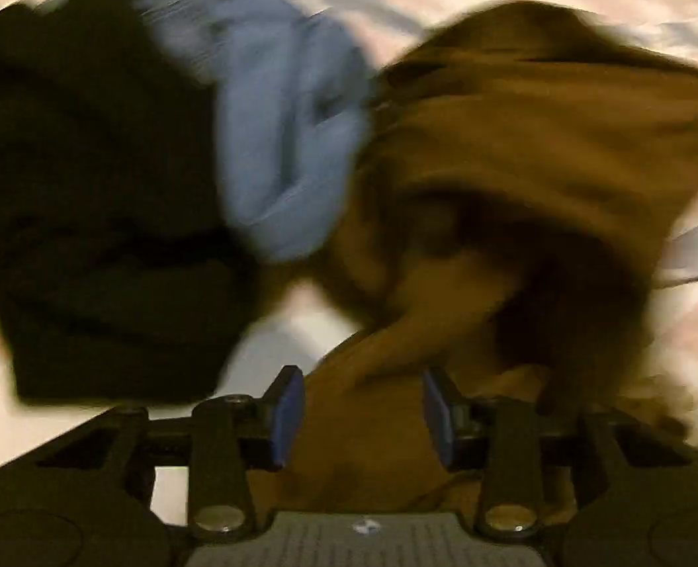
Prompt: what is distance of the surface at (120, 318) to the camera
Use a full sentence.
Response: The surface at (120, 318) is at a depth of 0.258 m.

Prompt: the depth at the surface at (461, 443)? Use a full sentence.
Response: Along the camera's viewing axis, the surface at (461, 443) is 0.097 m out.

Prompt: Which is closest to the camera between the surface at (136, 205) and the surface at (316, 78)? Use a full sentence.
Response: When the surface at (136, 205) and the surface at (316, 78) are compared by distance to the camera, the closer is the surface at (136, 205).

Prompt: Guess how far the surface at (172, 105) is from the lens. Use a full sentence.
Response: The z-distance from the camera to the surface at (172, 105) is 0.257 m.

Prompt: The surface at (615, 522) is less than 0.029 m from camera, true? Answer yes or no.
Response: no

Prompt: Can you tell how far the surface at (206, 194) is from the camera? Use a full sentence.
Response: The estimated depth of the surface at (206, 194) from the camera is 0.258 m.

